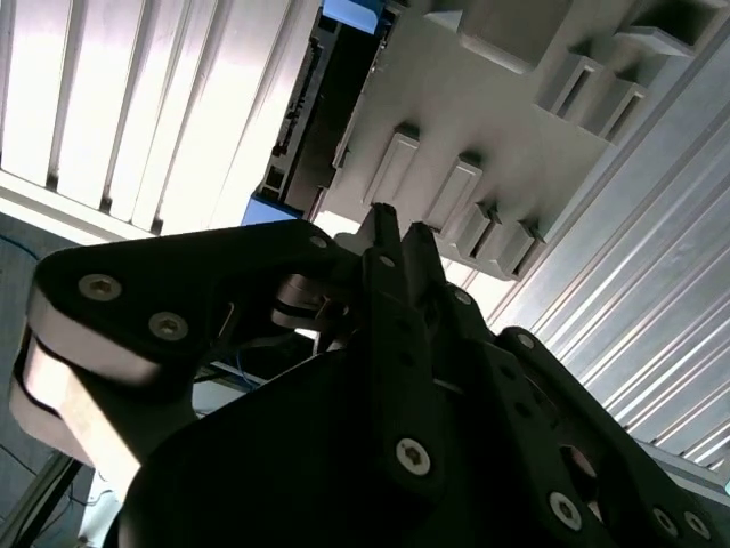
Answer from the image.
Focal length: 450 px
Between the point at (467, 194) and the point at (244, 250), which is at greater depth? point at (467, 194)
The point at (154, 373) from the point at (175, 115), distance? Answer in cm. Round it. 28
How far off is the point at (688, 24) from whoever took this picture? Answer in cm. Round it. 24
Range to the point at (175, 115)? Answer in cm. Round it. 30
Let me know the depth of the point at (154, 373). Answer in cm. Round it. 7
